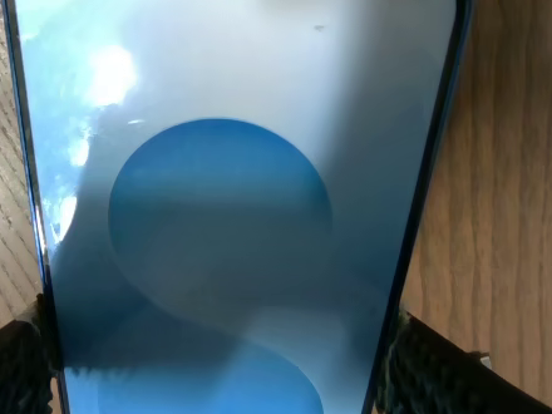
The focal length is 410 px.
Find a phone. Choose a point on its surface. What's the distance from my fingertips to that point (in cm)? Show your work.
Where the fingertips would meet: at (217, 335), depth ≈ 9.5 cm
Phone: at (237, 191), depth ≈ 8.1 cm
Forward = object depth - fingertip depth = 8.1 - 9.5 = -1.4 cm
Right of the fingertips ≈ 0.4 cm
Down from the fingertips ≈ -3.4 cm
Total distance = √(forward² + right² + down²) = √((-1.4)² + 0.4² + (-3.4)²) = 3.7 cm
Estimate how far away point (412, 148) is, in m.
0.077
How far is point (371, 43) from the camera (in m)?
0.071
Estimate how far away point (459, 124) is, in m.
0.165
